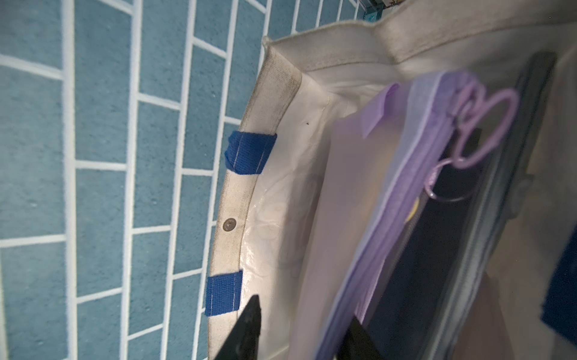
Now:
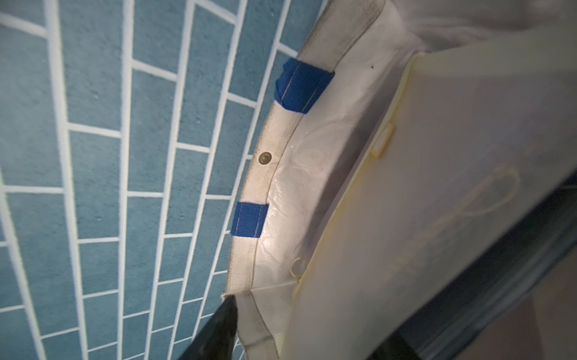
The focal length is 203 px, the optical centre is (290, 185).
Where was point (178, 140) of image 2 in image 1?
[134, 226]
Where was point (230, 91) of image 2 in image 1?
[184, 166]
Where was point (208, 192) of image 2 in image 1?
[175, 271]
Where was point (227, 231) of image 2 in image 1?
[203, 310]
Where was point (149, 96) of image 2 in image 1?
[97, 190]
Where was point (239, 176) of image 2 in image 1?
[208, 246]
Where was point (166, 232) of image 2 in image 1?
[130, 333]
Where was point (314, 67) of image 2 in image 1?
[257, 134]
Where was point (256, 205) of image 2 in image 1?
[229, 275]
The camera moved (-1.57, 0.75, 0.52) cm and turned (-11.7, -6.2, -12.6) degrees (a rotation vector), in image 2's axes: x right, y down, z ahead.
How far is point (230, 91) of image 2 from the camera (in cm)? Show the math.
In image 1: (184, 166)
Lens distortion: small, but non-square pixels can throw off triangulation
Depth ≈ 21.8 cm
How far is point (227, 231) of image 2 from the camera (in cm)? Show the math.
In image 1: (203, 310)
Lens distortion: small, but non-square pixels can throw off triangulation
Depth ≈ 32.0 cm
